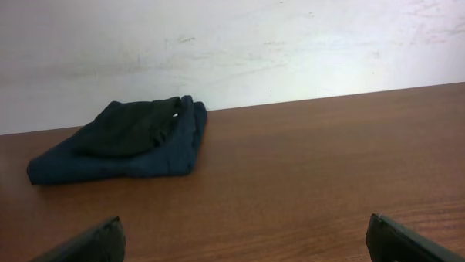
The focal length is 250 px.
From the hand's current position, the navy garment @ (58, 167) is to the left.
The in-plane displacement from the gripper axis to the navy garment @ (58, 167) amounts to 298 mm to the left and 139 mm down.
